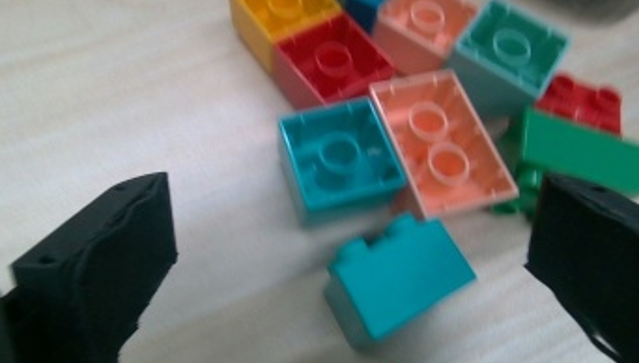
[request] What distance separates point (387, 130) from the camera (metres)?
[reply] 0.129 metres
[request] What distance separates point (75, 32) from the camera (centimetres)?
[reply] 16.4 centimetres
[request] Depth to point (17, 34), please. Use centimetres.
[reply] 16.1 centimetres
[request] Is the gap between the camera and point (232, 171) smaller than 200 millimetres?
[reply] yes
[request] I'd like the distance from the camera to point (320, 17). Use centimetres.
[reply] 14.8 centimetres
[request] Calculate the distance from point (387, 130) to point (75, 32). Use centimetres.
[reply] 13.5 centimetres
